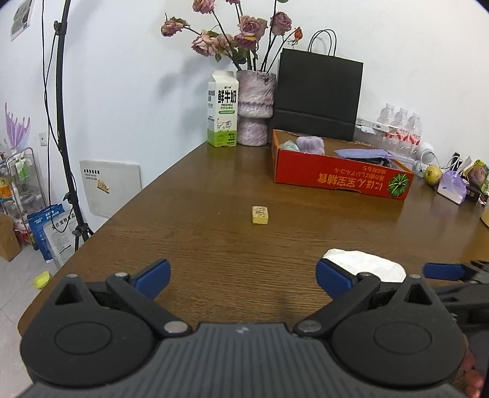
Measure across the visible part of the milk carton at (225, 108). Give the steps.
Real size ≈ 8.8 cm
Edge pixels: (207, 108), (237, 109)
Size in the image = √((237 − 207)² + (109 − 108)²) = 30 px
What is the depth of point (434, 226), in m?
0.351
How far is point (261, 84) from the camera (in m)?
0.607
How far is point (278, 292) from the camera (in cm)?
21.6
